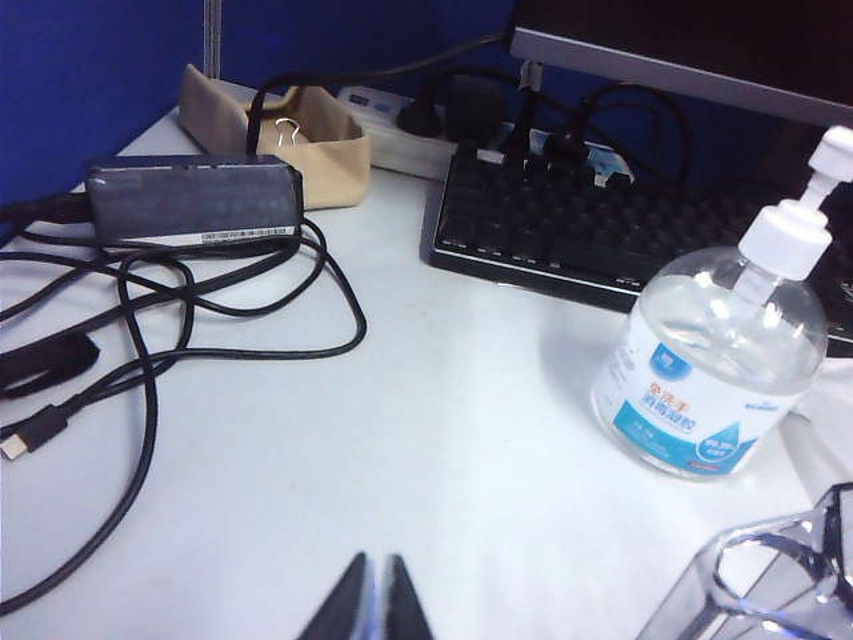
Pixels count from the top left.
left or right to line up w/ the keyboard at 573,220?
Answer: Right.
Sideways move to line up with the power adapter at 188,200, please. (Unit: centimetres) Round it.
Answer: Left by 13 centimetres.
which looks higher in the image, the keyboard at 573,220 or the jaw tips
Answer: The keyboard at 573,220.
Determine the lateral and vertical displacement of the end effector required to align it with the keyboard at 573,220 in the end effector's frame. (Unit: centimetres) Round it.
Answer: Right by 10 centimetres; down by 6 centimetres.
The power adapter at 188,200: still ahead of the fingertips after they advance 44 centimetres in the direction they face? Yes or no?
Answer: No.
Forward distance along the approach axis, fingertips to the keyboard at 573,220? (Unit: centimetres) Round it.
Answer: 34 centimetres.
